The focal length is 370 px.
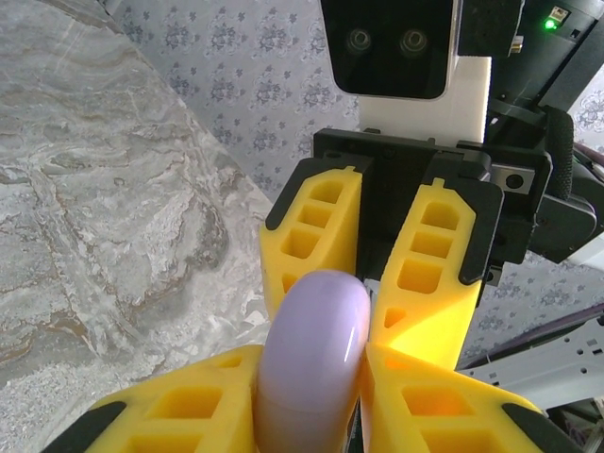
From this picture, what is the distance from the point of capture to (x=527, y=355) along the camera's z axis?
1.353 ft

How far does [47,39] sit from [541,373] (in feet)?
2.27

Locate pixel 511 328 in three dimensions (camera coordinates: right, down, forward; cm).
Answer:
(42.9, 21.4, 77.1)

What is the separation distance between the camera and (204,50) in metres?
0.64

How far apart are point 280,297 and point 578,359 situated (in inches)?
16.16

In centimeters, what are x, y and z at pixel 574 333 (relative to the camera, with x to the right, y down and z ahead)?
(28.4, 11.3, 38.8)

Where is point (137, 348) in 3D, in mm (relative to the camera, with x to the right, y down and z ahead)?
(-158, 113, 343)

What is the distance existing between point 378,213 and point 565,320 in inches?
30.54

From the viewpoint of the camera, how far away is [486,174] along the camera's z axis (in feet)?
0.42

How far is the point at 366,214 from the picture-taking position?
0.533 feet

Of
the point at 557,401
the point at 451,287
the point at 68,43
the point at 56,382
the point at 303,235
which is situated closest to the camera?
the point at 451,287

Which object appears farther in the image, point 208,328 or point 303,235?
point 208,328

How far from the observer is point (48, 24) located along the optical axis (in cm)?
46.5

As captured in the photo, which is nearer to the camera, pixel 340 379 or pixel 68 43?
pixel 340 379

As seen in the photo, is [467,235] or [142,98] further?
[142,98]

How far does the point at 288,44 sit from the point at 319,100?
10.2cm

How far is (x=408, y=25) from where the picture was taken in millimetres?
117

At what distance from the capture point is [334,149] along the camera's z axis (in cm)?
15.5

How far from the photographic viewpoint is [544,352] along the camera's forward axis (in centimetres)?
40.2

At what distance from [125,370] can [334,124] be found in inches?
19.51

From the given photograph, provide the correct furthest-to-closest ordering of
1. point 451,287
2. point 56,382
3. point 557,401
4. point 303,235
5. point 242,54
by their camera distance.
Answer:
point 242,54, point 557,401, point 56,382, point 303,235, point 451,287

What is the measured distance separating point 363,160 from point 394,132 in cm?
2.7

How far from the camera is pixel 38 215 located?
0.33 meters
